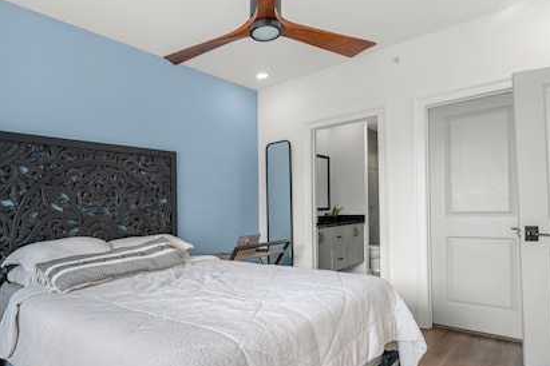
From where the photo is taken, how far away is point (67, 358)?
129 centimetres

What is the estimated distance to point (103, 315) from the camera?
1415 mm

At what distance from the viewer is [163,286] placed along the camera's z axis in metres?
2.01

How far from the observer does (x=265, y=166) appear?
4.57 meters

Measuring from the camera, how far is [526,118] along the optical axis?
282 cm

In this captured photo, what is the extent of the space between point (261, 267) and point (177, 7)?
2.05 m

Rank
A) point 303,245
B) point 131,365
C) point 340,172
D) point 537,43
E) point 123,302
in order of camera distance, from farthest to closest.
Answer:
point 340,172 → point 303,245 → point 537,43 → point 123,302 → point 131,365

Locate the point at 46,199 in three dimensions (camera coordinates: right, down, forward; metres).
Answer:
(-1.68, 0.12, 2.43)

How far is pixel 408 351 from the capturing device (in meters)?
2.09

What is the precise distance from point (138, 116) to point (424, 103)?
103 inches

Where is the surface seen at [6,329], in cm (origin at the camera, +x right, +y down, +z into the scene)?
(-139, 76, 166)

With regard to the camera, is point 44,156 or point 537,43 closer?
point 44,156

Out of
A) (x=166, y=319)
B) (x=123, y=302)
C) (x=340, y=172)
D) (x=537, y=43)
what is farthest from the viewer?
(x=340, y=172)

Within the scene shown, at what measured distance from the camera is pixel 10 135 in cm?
228

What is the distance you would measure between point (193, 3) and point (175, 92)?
1083 mm

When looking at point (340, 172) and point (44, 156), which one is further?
point (340, 172)

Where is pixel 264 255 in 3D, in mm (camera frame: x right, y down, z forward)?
(-140, 793, 3830)

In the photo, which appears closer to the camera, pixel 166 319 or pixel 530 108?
pixel 166 319

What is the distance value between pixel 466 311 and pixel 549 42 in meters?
2.32

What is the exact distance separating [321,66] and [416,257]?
2188 millimetres

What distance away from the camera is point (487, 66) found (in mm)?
3193

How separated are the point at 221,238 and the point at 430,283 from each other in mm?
2115

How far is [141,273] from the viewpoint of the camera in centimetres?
232
